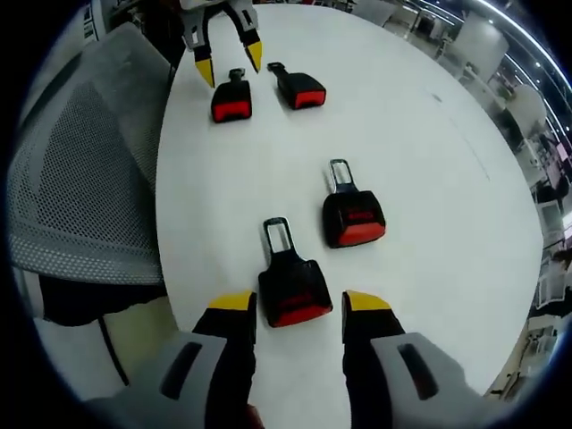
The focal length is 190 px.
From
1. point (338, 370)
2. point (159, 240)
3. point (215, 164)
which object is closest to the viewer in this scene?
point (338, 370)

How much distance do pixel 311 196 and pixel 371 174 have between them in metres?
0.082

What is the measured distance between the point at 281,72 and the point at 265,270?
0.967 ft

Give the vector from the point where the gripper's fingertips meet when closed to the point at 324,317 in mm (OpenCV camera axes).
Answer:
(25, 29, 19)

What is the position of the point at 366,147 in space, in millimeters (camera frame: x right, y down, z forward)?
(99, -85, 222)

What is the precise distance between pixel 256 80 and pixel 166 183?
0.222 m

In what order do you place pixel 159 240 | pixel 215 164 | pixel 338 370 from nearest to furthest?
pixel 338 370
pixel 159 240
pixel 215 164

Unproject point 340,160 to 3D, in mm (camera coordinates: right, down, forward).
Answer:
(55, -59, 199)

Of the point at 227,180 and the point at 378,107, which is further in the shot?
the point at 378,107

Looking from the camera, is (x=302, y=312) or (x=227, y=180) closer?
(x=302, y=312)

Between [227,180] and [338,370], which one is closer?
[338,370]

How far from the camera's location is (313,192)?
18.8cm

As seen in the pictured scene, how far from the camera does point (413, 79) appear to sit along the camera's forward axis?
379 millimetres

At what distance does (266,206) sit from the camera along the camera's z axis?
6.95 inches

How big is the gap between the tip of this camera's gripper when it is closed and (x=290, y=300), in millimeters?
7

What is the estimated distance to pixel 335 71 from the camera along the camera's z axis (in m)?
0.301

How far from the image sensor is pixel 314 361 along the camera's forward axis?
5.01 inches

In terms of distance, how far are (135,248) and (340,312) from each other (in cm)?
20.2

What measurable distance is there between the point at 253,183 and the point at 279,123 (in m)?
0.094

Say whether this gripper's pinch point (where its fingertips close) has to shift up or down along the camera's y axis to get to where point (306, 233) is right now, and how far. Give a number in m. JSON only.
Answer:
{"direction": "up", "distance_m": 0.043}

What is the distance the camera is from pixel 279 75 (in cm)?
23.9

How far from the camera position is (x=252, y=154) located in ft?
0.651

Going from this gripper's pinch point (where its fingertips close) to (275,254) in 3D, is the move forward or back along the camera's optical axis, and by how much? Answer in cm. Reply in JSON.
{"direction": "forward", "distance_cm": 2.8}

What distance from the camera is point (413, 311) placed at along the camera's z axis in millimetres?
150

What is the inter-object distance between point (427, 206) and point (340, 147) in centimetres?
13.9

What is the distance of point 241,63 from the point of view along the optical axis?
11.15 inches

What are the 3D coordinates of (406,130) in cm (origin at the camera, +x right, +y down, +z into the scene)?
(19.7, -14.2, 25.6)
